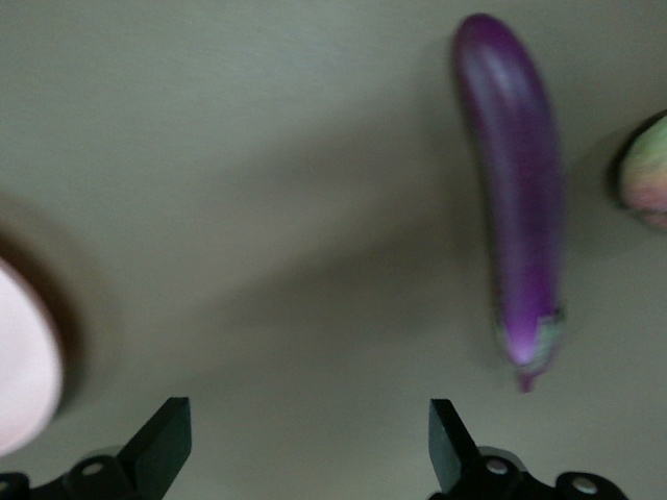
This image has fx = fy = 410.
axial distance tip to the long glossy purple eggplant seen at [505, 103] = 2.5 inches
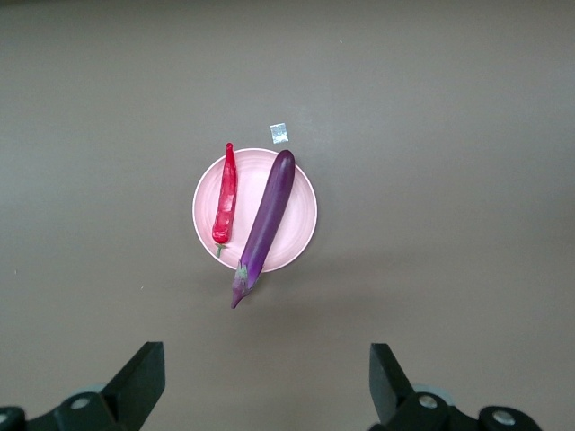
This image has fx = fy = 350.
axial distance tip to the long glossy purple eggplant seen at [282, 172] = 14.7 inches
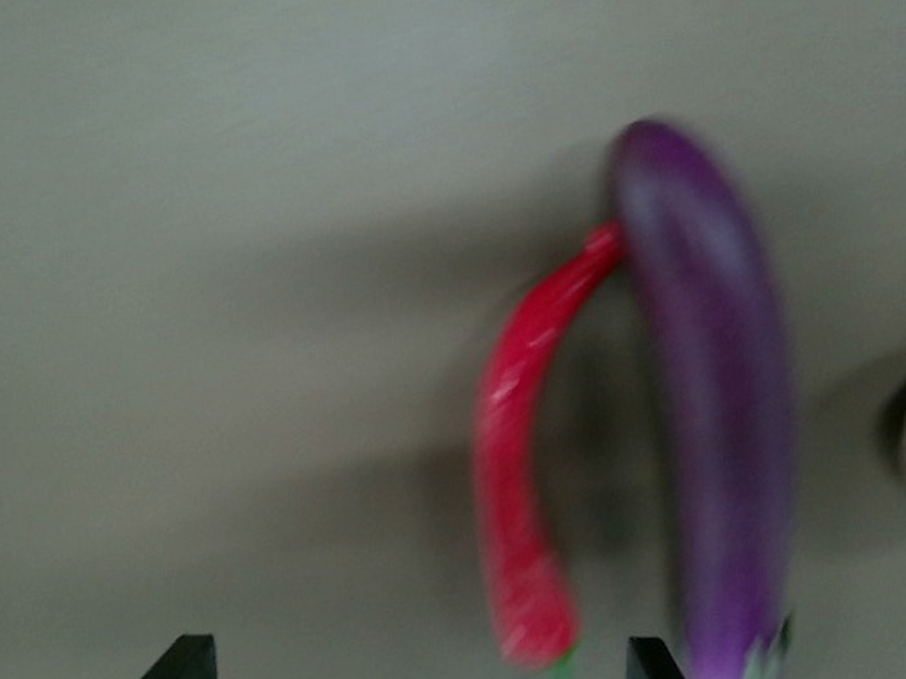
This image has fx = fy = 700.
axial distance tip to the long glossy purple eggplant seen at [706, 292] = 2.1 inches
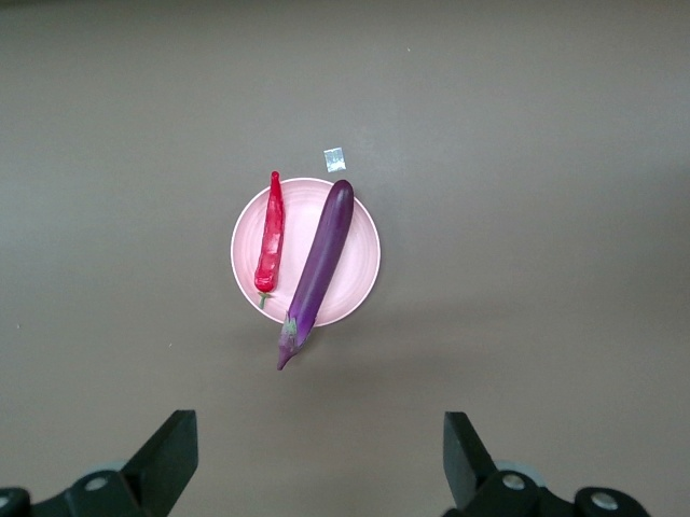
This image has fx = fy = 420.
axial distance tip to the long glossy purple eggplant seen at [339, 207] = 14.7 inches
